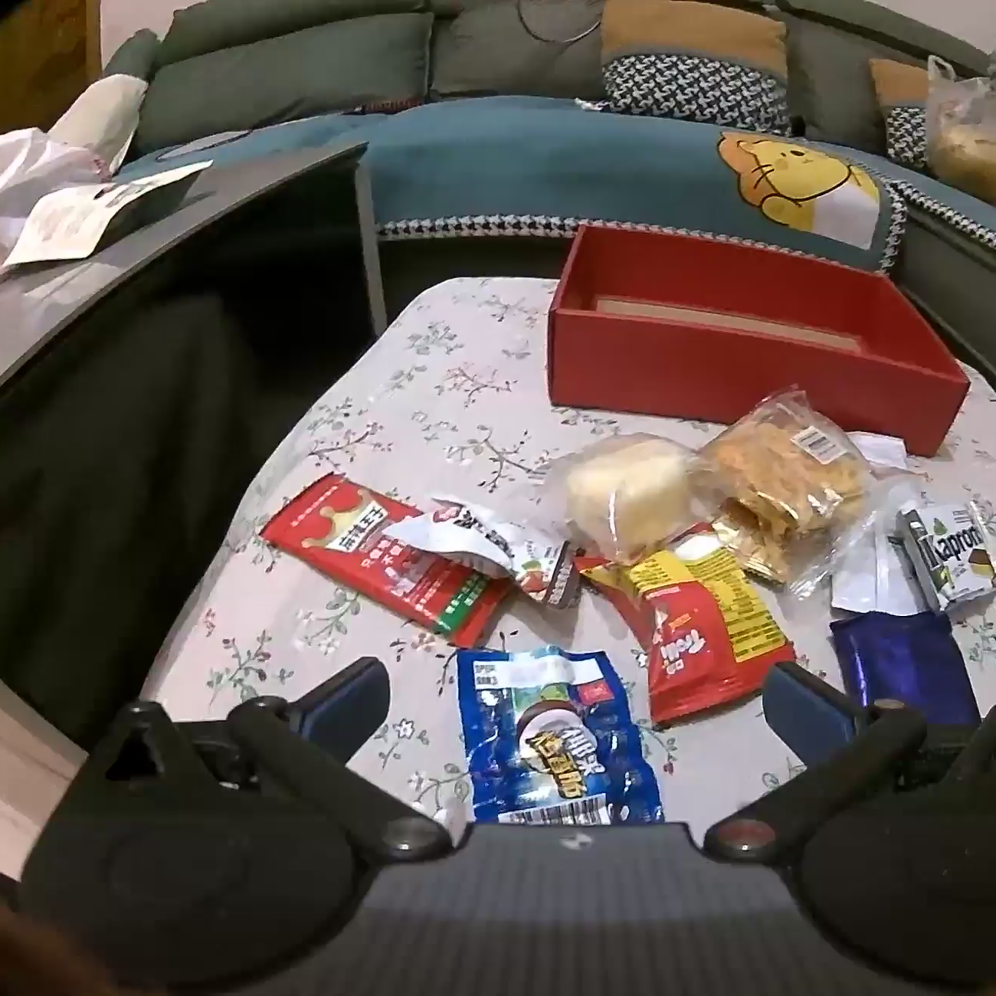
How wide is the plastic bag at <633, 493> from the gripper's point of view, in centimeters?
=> That'd be about 7 centimeters.
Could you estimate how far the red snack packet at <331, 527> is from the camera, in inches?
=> Roughly 11 inches.
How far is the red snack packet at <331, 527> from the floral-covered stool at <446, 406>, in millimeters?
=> ~126 millimeters
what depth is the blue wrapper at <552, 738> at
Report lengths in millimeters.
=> It's 203 millimeters away.
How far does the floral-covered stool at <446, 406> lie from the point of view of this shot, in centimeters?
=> I'd say 36 centimeters.
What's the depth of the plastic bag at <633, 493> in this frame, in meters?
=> The camera is 0.25 meters from the plastic bag at <633, 493>.
